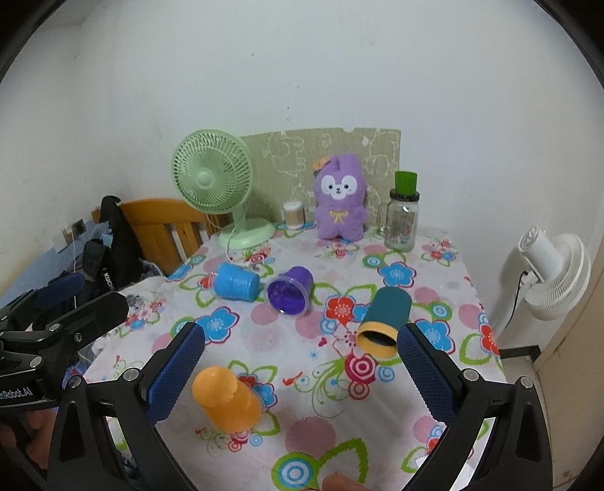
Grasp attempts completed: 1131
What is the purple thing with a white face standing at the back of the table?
It is a plush toy animal.
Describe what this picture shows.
A robot gripper reaches over a covered table holding several colorful cups, a green fan, a stuffed toy and a glass jar, with a white fan off to the right.
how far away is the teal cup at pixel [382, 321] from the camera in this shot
28.7 cm.
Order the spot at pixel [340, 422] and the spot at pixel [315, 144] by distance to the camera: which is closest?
The spot at pixel [340, 422].
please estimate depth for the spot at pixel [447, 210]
57.0 cm.
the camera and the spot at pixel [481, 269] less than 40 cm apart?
Nope.
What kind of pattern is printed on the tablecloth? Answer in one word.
Floral
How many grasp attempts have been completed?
1131 grasp attempts
